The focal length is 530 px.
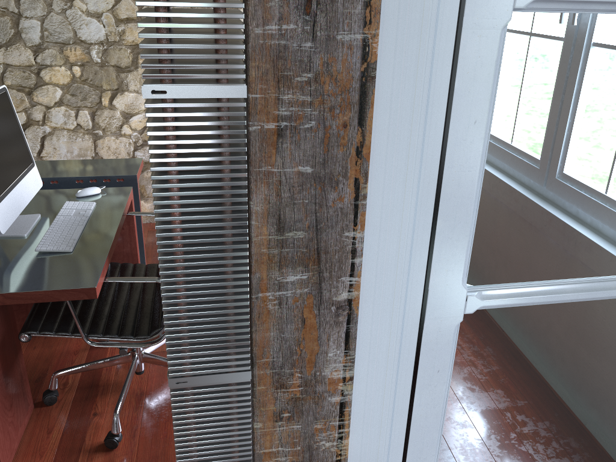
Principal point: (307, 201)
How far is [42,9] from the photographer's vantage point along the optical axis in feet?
10.4

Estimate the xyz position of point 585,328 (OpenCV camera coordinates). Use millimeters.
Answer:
(454, 209, 871)

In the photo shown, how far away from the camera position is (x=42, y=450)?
6.37ft

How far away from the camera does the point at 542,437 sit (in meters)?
0.95

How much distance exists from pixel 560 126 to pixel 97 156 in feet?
10.9

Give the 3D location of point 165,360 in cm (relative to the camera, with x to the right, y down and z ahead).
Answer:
(-58, 65, 218)

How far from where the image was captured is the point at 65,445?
1.97 m

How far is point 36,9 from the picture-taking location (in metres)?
3.16

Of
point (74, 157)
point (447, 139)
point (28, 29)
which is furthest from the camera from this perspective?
point (74, 157)

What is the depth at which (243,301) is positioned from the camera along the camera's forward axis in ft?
2.31

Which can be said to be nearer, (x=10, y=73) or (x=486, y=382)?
(x=486, y=382)

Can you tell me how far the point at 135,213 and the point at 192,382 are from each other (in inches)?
65.2

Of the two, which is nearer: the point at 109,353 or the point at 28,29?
the point at 109,353

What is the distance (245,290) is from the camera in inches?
27.4

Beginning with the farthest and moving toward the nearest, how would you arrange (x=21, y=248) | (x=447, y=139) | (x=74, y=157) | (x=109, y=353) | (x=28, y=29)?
(x=74, y=157)
(x=28, y=29)
(x=109, y=353)
(x=21, y=248)
(x=447, y=139)

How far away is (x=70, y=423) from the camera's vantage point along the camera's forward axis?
2.06 meters

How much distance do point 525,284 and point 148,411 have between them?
5.86ft

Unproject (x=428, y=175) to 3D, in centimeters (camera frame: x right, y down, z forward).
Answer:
(16, -3, 70)

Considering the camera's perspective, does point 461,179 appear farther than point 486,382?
No

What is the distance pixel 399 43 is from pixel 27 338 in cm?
172

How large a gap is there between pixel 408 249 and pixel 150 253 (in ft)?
9.43

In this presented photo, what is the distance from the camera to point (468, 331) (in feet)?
2.73

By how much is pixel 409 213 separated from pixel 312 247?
139 mm
